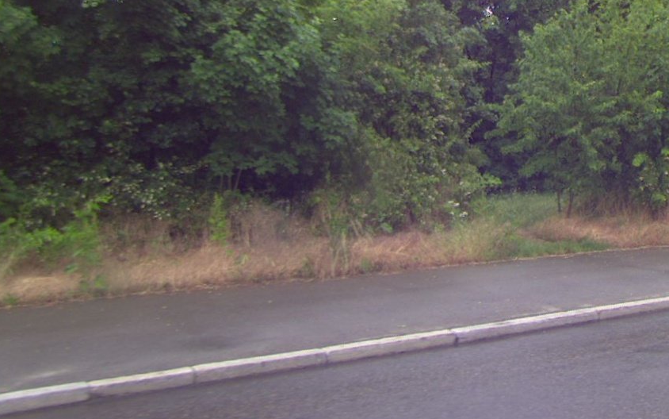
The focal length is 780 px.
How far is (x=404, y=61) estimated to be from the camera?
1333 centimetres

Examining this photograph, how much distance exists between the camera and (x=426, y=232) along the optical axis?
1205 centimetres

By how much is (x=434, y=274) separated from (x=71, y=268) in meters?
4.76

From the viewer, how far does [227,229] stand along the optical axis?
12.3m

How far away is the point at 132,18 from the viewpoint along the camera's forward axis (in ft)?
35.4

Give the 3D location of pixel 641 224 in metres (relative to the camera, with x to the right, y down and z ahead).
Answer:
(5.33, 0.29, 13.00)

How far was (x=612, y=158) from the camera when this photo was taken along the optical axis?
549 inches

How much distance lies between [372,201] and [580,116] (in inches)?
168

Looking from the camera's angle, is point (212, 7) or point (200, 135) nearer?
point (212, 7)

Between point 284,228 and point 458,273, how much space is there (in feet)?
8.92

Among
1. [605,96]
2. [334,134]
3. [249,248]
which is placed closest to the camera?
[249,248]

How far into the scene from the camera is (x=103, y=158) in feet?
39.7

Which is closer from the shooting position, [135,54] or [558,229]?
[135,54]

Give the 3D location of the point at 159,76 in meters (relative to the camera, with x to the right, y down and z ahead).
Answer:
(-2.36, -1.79, 11.44)

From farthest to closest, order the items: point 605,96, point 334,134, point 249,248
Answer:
point 605,96, point 334,134, point 249,248

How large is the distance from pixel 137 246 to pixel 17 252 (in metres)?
1.53

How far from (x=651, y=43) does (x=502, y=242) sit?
190 inches

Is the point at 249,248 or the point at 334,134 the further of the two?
the point at 334,134

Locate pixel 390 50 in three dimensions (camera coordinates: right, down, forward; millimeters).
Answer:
(956, -2630, 13472)

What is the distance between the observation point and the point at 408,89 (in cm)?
1318

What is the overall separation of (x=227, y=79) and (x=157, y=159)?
165cm

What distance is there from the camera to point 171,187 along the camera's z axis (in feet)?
41.5

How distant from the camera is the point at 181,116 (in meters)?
12.0
